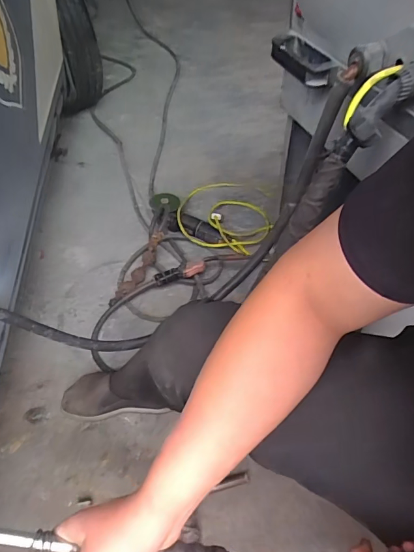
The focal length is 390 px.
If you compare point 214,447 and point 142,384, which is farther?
point 142,384

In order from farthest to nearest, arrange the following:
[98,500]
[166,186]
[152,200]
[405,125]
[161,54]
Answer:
[161,54] > [166,186] > [152,200] > [98,500] > [405,125]

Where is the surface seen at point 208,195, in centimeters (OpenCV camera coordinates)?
(0.2, -28.6, 143.2)

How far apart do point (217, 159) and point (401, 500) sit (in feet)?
4.537

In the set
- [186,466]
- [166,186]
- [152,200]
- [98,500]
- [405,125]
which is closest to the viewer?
[186,466]

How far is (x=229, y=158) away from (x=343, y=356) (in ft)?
4.330

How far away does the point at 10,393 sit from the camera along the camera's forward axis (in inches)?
36.62

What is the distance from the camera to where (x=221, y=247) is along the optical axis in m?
1.237

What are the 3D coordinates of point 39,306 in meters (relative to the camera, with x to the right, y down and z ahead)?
(-0.491, 0.089, 1.119)

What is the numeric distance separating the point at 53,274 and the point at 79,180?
1.612ft

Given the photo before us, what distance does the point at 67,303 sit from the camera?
3.675ft

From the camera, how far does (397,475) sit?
41.2cm

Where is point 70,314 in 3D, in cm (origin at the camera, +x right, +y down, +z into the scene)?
(-39.0, 11.1, 109.0)

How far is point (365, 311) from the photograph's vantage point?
340 millimetres

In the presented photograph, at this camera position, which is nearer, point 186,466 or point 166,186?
point 186,466

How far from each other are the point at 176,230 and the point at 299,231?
0.737 metres

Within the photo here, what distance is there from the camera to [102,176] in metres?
1.536

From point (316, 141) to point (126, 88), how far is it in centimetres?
170.4

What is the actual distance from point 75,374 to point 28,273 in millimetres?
430

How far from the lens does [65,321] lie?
3.540 feet

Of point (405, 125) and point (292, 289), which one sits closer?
point (292, 289)

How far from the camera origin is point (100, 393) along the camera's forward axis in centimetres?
85.6

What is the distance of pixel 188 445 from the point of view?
35.4 cm
